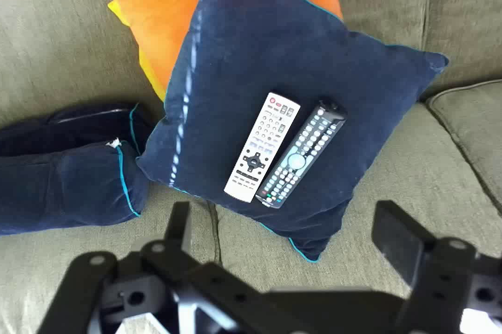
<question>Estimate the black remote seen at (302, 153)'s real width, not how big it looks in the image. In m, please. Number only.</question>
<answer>0.046</answer>
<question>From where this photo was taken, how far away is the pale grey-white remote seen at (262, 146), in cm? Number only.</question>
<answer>54.3</answer>
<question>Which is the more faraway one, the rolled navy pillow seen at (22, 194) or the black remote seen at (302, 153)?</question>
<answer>rolled navy pillow</answer>
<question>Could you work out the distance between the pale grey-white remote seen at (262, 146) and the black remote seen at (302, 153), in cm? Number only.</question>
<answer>6.4</answer>
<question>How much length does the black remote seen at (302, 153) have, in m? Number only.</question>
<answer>0.199</answer>
